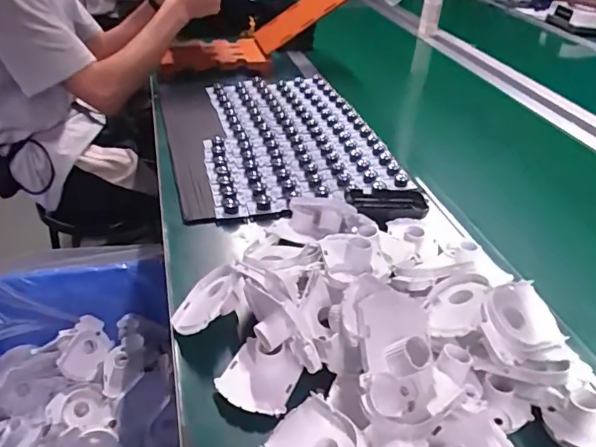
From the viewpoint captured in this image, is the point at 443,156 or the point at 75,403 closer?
the point at 75,403

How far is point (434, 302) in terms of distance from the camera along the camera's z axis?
0.497 metres

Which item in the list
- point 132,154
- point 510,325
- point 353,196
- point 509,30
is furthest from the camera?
point 509,30

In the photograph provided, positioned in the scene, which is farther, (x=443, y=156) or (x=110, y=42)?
(x=443, y=156)

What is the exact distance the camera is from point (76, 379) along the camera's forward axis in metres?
0.807

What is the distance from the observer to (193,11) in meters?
0.903

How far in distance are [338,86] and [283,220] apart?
2.744 ft

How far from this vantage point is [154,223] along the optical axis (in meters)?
1.134

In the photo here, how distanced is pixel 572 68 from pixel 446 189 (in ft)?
1.559

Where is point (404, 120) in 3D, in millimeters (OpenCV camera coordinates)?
(331, -321, 1520)

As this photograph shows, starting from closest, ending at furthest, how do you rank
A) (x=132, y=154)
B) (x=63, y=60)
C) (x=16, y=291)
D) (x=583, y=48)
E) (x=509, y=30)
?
(x=16, y=291) → (x=63, y=60) → (x=132, y=154) → (x=583, y=48) → (x=509, y=30)

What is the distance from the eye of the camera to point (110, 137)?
1.120m

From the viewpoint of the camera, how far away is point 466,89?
138.9cm

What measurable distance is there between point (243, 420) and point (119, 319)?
488 mm

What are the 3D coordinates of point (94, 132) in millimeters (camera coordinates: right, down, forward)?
(-446, -199, 1068)

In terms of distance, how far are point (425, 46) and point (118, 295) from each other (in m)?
1.060

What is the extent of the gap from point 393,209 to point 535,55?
117.1cm

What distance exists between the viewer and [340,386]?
1.407 feet

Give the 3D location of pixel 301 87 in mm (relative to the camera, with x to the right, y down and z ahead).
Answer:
(7, -269, 962)

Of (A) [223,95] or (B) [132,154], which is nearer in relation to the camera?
(A) [223,95]

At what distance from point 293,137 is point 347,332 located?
0.479 m

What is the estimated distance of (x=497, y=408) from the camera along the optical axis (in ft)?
1.421

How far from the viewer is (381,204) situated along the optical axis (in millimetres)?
676
